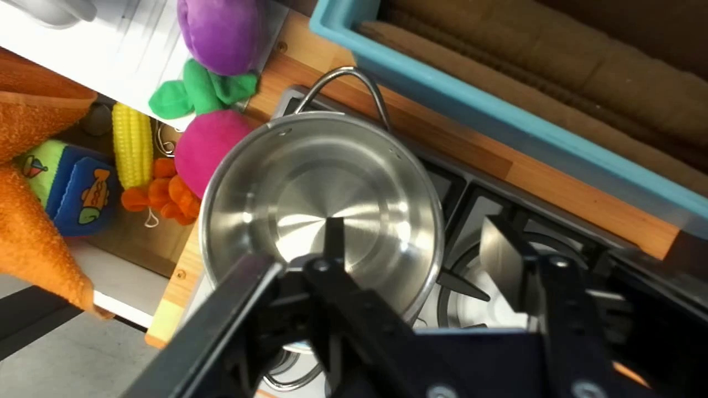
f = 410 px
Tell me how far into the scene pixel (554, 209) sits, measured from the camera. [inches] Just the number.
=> 11.7
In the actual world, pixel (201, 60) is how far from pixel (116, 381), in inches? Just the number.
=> 36.1
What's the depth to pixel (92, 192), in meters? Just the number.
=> 0.344
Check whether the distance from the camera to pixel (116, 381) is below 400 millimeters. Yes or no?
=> No
